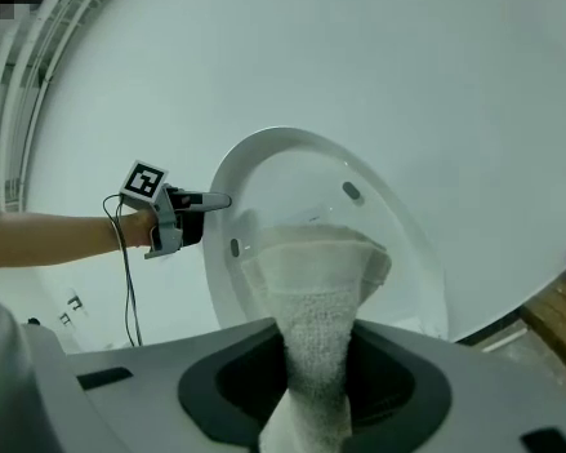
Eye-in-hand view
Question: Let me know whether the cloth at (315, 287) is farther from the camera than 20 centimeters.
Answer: no

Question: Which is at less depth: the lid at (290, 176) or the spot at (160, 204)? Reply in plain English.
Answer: Should be the spot at (160, 204).

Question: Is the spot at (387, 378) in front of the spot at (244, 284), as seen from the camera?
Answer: yes

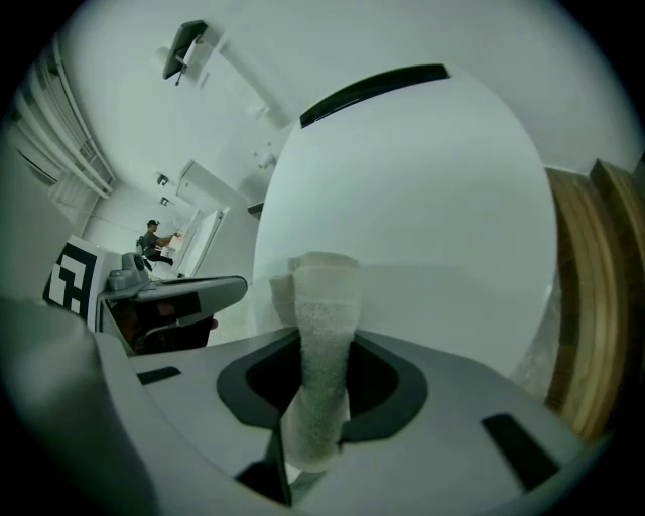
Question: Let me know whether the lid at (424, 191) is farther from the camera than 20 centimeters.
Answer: no

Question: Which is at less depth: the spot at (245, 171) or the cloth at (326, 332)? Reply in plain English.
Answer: Should be the cloth at (326, 332).

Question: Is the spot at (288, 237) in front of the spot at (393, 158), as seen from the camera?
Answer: no

